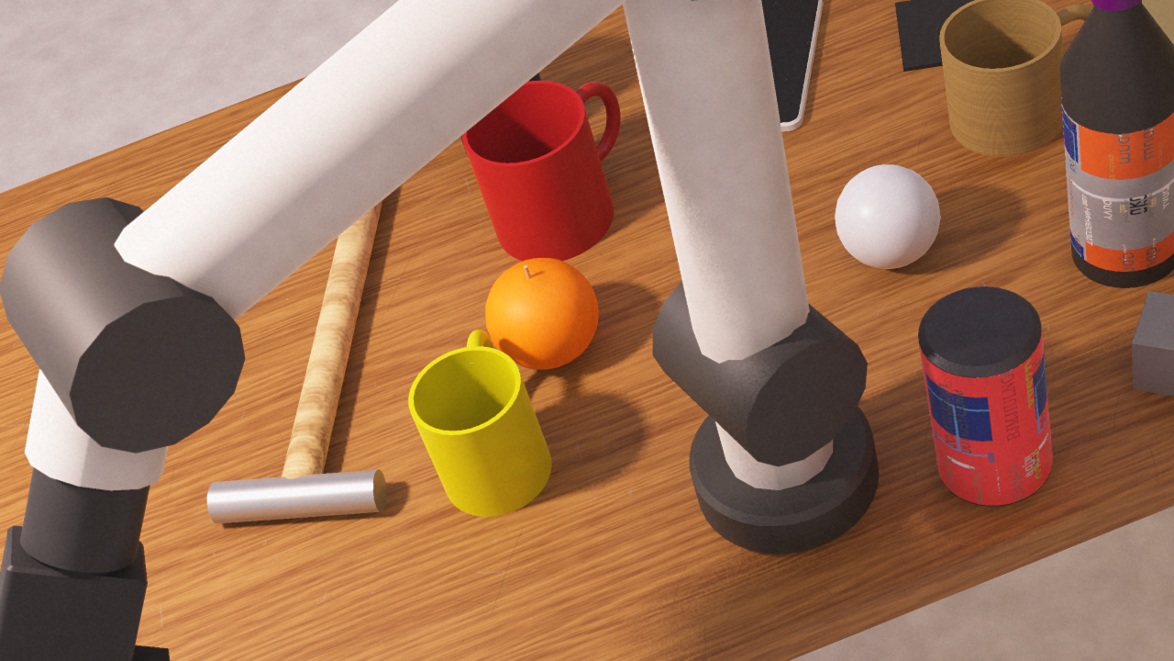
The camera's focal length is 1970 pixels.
Depth reading at the point at [700, 655]? Roughly is fine.
Answer: 111 cm from the camera.
Depth reading at the mug at [553, 184]? Roughly is fine.
Answer: 131 cm from the camera.
Depth reading at the ball at [887, 217]? Roughly is fine.
Answer: 123 cm from the camera.
Depth reading at the can at [987, 395]? Roughly is fine.
Answer: 106 cm from the camera.
Depth reading at the point at [743, 261]? Roughly is fine.
Answer: 100 cm from the camera.
Depth reading at the point at [359, 227]? Roughly is fine.
Answer: 139 cm from the camera.
Find the distance between the point at [1146, 27] and the camera. Roughly is fine.
Answer: Somewhere near 110 cm.
